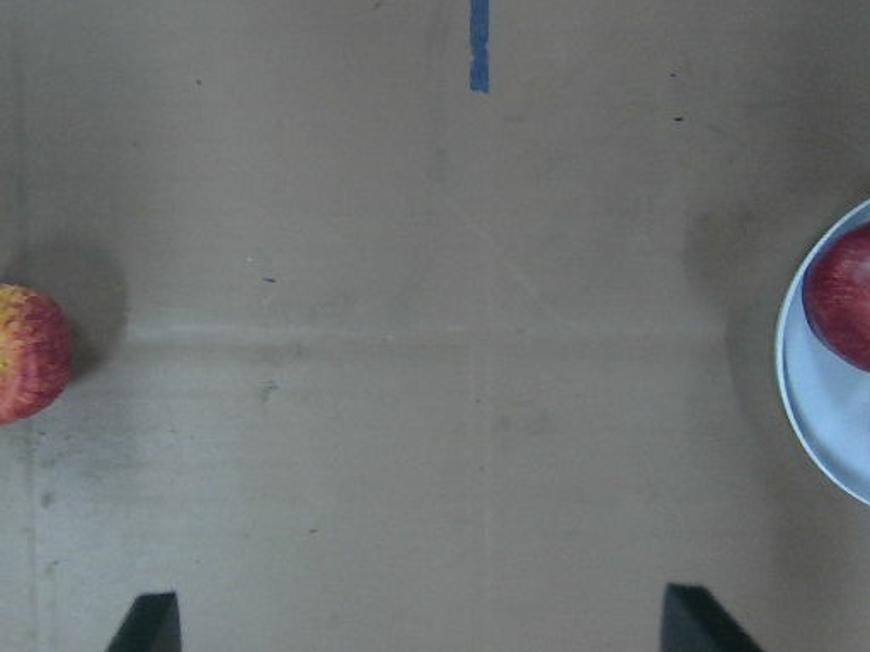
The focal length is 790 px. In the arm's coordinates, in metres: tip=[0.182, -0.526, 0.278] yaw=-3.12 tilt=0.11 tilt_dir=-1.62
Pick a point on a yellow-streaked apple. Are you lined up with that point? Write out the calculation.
Yellow-streaked apple: at (0, 349)
Going straight down, the gripper lands at: (380, 436)
Offset right in the image ≈ -0.179 m
Offset up in the image ≈ 0.053 m
Image right, in the arm's axes = (cos(yaw), sin(yaw)) = (cos(-3.12), sin(-3.12)) = (-1.000, -0.022)
Image up, in the arm's axes = (-sin(yaw), cos(yaw)) = (0.022, -1.000)
Move = offset right × image right + offset up × image up = -0.179 × (-1.000, -0.022) + 0.053 × (0.022, -1.000) = (0.180, -0.049) m
Target = tip + move = (0.182, -0.526) + (0.180, -0.049) = (0.362, -0.575) m
Distance to move = √(0.180² + (-0.049)²) = 0.187 m
Lined up (within 0.02 m)? 0.187 ≥ 0.02, so no
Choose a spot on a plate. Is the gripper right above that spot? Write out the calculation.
Plate: at (828, 399)
Going straight down, the gripper lands at: (380, 436)
Offset right in the image ≈ 0.242 m
Offset up in the image ≈ 0.016 m
Image right, in the arm's axes = (cos(yaw), sin(yaw)) = (cos(-3.12), sin(-3.12)) = (-1.000, -0.022)
Image up, in the arm's axes = (-sin(yaw), cos(yaw)) = (0.022, -1.000)
Move = offset right × image right + offset up × image up = 0.242 × (-1.000, -0.022) + 0.016 × (0.022, -1.000) = (-0.242, -0.021) m
Target = tip + move = (0.182, -0.526) + (-0.242, -0.021) = (-0.060, -0.547) m
Distance to move = √((-0.242)² + (-0.021)²) = 0.243 m
Lined up (within 0.02 m)? 0.243 ≥ 0.02, so no
